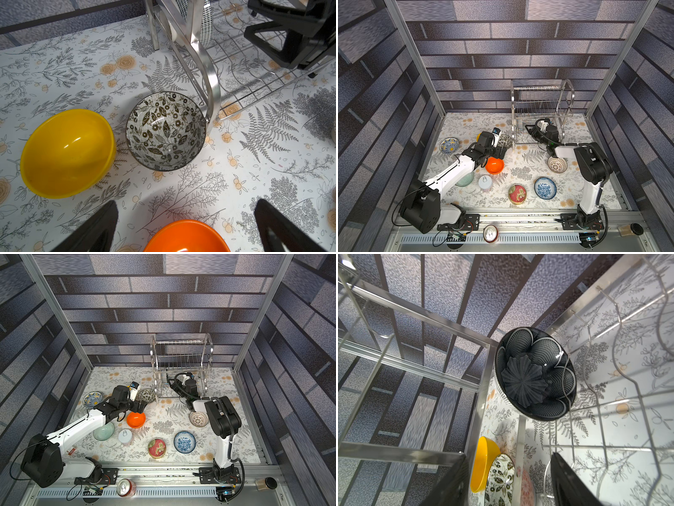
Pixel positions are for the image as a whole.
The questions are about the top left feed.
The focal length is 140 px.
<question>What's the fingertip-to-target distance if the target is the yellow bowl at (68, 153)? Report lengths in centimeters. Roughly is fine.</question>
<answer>22 cm</answer>
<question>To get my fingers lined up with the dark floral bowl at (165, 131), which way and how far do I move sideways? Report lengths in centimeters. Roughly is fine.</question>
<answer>Left 3 cm</answer>
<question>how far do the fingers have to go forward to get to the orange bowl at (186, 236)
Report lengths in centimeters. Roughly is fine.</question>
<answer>4 cm</answer>
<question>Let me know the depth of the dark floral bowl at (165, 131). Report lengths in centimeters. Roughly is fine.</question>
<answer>26 cm</answer>
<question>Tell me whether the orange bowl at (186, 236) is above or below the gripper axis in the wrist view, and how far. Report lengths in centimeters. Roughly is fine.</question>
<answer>Down 12 cm</answer>
